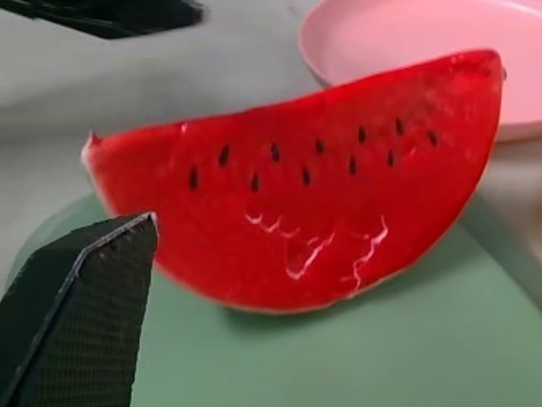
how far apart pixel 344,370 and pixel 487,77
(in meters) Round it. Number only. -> 0.13
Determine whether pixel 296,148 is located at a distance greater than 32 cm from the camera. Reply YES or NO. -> NO
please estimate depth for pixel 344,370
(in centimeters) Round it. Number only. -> 22
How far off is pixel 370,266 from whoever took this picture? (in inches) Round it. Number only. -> 10
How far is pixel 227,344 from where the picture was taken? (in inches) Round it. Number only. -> 9
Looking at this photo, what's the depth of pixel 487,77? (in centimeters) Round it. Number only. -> 25
